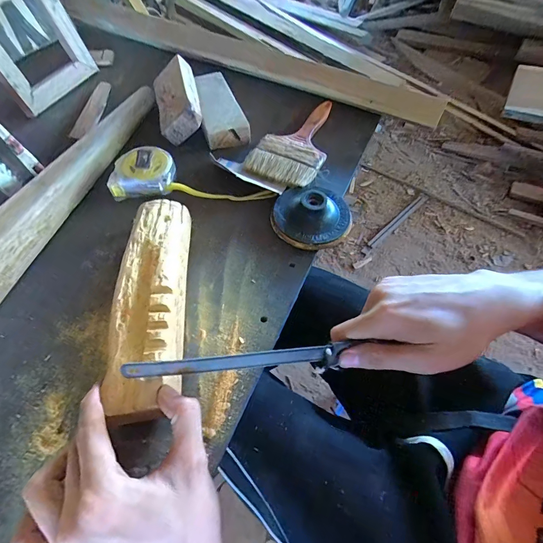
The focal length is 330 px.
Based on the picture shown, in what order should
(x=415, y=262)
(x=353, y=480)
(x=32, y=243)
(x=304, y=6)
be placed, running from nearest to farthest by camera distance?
(x=32, y=243), (x=353, y=480), (x=415, y=262), (x=304, y=6)

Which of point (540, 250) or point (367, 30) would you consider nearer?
point (540, 250)

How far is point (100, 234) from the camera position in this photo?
0.379 meters

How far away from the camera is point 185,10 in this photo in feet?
6.375

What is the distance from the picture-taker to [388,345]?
25.0 centimetres

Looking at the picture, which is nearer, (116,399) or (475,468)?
(116,399)

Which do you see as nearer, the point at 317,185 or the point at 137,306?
the point at 137,306

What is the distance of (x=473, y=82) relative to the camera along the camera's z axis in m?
1.774

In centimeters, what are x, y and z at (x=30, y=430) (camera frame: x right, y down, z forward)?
(-19.4, 12.8, 26.4)

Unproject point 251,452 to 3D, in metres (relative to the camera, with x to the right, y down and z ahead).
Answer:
(-0.024, 0.216, 0.392)

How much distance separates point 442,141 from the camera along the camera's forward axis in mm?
1564

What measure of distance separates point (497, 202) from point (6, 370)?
5.435ft

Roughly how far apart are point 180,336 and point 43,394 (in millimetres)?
123

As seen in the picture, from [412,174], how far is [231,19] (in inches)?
57.34

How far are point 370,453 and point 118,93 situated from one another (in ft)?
2.070

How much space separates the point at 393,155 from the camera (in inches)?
60.56

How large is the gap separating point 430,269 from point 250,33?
168.9cm

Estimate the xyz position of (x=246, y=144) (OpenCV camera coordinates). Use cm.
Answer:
(-3.4, -17.2, 44.3)

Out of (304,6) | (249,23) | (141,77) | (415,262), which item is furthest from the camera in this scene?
(304,6)

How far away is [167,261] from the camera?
298 millimetres

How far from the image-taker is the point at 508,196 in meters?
1.388

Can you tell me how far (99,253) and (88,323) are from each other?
8.2 centimetres

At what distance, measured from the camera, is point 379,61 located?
1.834 metres
